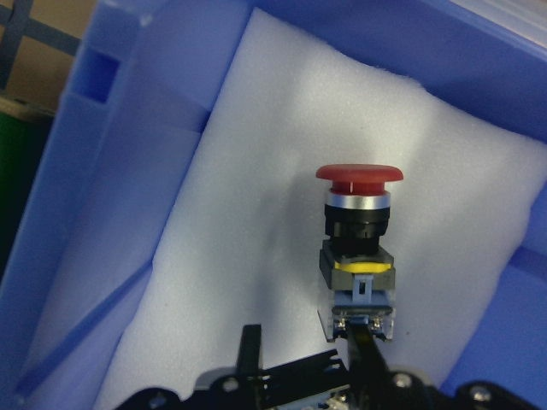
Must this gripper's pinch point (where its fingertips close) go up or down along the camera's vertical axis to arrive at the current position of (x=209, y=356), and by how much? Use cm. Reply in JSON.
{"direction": "down", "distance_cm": 2.5}

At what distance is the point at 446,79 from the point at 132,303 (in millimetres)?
186

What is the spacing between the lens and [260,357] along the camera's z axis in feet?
0.45

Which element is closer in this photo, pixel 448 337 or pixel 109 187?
pixel 109 187

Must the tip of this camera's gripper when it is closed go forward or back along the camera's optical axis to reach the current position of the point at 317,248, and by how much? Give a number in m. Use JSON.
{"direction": "forward", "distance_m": 0.050}

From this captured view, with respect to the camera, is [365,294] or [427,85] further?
[427,85]

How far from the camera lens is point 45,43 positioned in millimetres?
218

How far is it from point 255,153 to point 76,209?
0.385ft

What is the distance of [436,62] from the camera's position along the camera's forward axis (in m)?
0.18

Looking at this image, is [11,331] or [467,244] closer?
[11,331]

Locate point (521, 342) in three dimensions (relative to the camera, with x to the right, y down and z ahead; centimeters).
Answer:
(11.6, 6.5, 18.6)

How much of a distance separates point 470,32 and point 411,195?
0.08 metres

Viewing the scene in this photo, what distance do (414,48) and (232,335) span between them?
0.17m

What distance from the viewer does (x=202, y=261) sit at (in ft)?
0.69

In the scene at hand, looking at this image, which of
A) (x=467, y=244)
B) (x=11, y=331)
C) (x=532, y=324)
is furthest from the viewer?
(x=467, y=244)

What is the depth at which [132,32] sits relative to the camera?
0.288 ft

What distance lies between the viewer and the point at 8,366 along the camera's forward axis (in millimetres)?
98

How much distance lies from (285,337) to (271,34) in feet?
0.52

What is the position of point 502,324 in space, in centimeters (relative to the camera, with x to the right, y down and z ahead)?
(11.6, 6.1, 20.1)

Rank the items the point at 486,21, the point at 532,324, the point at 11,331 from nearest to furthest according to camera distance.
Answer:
the point at 11,331
the point at 486,21
the point at 532,324

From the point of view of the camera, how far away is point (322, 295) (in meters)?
0.20

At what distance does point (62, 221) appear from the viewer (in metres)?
0.09

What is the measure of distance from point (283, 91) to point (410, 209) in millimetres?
90

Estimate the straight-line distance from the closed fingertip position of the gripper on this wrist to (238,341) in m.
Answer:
0.07

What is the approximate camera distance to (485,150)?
20.4cm

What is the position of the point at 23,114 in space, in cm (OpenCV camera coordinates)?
(-9.9, -3.6, 15.6)

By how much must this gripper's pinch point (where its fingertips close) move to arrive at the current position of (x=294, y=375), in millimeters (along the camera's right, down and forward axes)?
(-5, 5, -15)
